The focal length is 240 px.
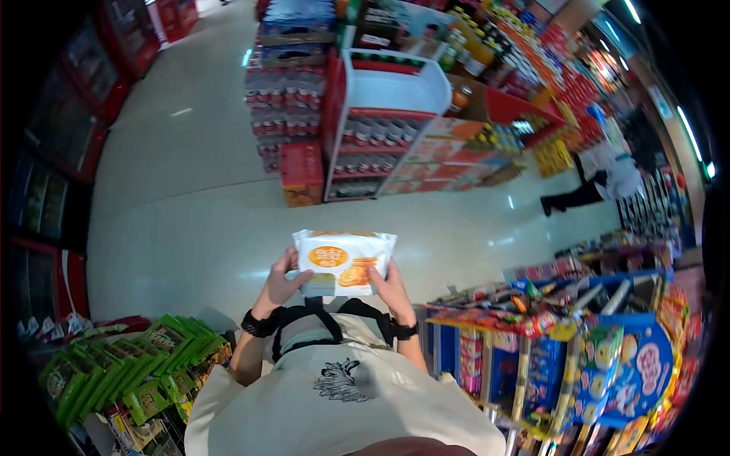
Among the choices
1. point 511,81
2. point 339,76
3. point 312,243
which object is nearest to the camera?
point 312,243

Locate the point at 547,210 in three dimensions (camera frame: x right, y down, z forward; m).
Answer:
(2.419, -0.376, 2.385)

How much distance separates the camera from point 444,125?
81.6 cm

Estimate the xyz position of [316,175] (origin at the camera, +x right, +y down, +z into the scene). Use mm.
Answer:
(-254, -337, 1194)

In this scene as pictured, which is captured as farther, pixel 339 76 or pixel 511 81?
pixel 511 81

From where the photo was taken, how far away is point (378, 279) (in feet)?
1.560

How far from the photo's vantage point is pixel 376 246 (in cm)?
46.3

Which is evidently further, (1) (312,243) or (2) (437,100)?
(2) (437,100)

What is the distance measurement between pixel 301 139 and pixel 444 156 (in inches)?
31.35

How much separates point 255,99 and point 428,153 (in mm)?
884

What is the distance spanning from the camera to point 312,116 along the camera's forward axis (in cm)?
101.5

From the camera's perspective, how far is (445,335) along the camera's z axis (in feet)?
3.939

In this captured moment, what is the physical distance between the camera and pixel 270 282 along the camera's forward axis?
1.388 ft

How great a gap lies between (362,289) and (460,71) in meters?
1.059

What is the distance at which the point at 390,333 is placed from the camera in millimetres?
488

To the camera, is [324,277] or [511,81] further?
[511,81]

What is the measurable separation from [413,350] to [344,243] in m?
0.274

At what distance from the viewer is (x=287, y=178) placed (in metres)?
1.174

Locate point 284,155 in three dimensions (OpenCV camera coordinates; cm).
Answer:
(-44.2, -45.9, 117.7)

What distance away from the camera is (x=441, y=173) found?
141.6cm

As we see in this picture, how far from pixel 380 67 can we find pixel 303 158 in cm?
64.2

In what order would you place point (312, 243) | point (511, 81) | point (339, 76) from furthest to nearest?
point (511, 81) → point (339, 76) → point (312, 243)

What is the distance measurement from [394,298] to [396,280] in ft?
0.128
